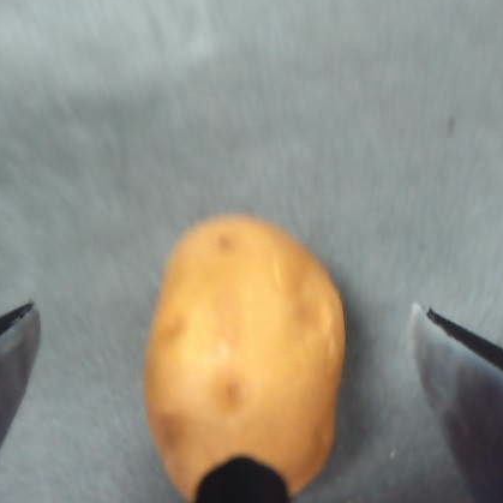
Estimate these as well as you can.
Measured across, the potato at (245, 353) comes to 6.1 centimeters.
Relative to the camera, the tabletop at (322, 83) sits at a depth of 26.0 centimeters.
